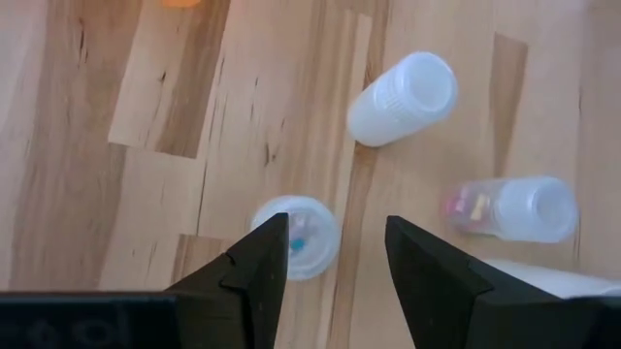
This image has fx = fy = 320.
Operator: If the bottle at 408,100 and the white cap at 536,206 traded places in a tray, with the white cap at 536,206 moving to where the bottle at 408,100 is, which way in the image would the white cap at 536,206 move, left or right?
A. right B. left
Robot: B. left
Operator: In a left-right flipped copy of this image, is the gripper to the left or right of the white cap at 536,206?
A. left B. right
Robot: B. right
